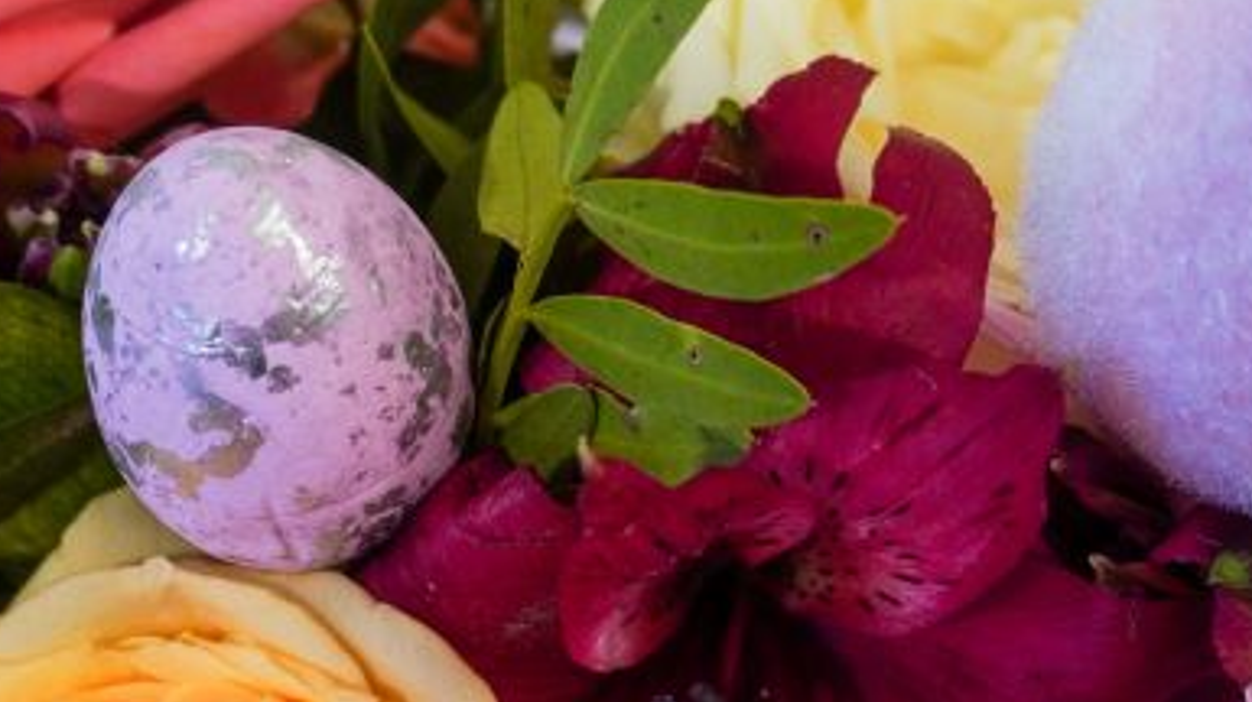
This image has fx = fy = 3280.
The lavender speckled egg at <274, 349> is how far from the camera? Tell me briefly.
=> Roughly 9.0 inches from the viewpoint.
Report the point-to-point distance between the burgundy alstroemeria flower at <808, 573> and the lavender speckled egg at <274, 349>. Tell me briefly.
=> About 1.7 inches, straight-line.
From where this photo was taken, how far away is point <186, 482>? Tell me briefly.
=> The camera is 9.3 inches from point <186, 482>.
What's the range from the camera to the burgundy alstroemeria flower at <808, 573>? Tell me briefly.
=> The depth is 9.6 inches.
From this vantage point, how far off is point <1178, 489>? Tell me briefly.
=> I'd say 9.8 inches.
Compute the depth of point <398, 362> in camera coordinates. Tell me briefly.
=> Looks like 9.2 inches.
